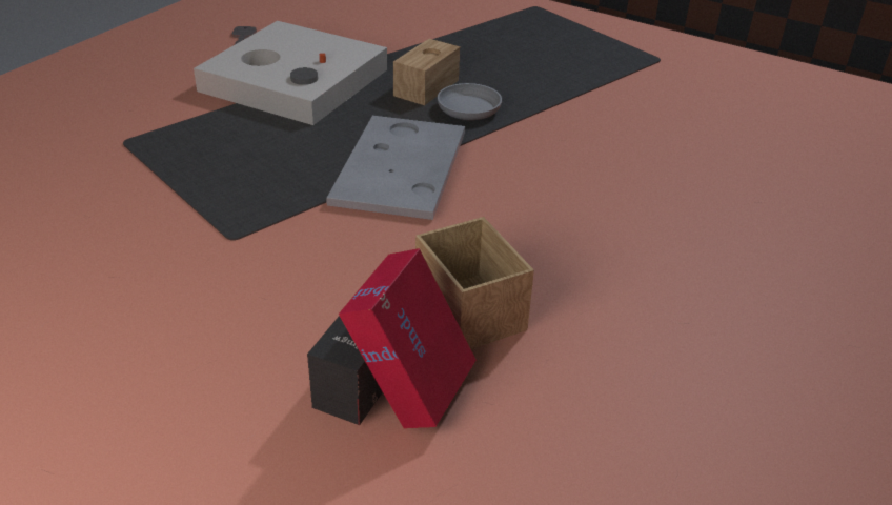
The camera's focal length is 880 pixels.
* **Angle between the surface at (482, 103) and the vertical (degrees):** 89
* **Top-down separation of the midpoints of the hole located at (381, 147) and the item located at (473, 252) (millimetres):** 245
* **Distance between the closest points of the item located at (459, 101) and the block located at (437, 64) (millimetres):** 11
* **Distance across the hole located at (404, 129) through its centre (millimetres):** 30
